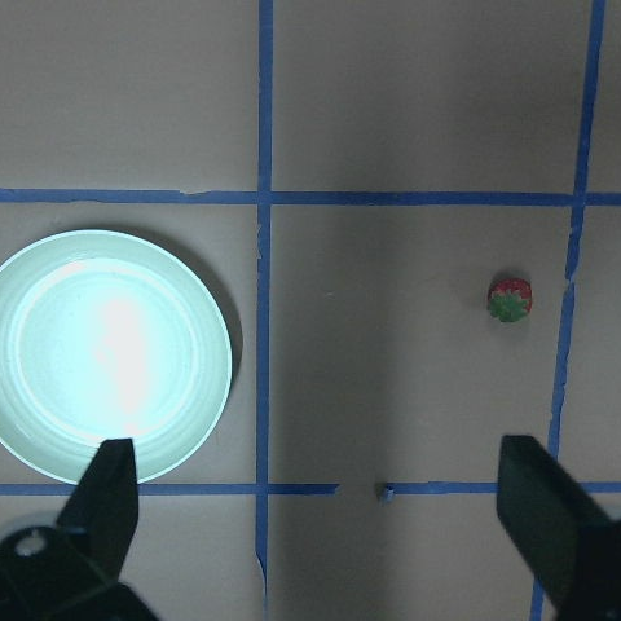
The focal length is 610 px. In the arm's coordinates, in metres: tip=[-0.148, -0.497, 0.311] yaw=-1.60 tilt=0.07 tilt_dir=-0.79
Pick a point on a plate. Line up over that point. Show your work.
Plate: pixel (97, 342)
Spot straight below the gripper: (278, 295)
Error right in the picture: about -0.140 m
Error up in the picture: about -0.032 m
Picture right, in the arm's axes = (cos(yaw), sin(yaw)) = (cos(-1.60), sin(-1.60)) = (-0.029, -1.000)
Picture up, in the arm's axes = (-sin(yaw), cos(yaw)) = (1.000, -0.029)
Move = error right * picture right + error up * picture up = -0.140 * (-0.029, -1.000) + (-0.032) * (1.000, -0.029) = (-0.028, 0.141) m
Target = tip + move = (-0.148, -0.497) + (-0.028, 0.141) = (-0.176, -0.356) m
Distance to move = sqrt((-0.028)^2 + 0.141^2) = 0.144 m
Lined up before the move (within 0.02 m)? 0.144 >= 0.02, so no
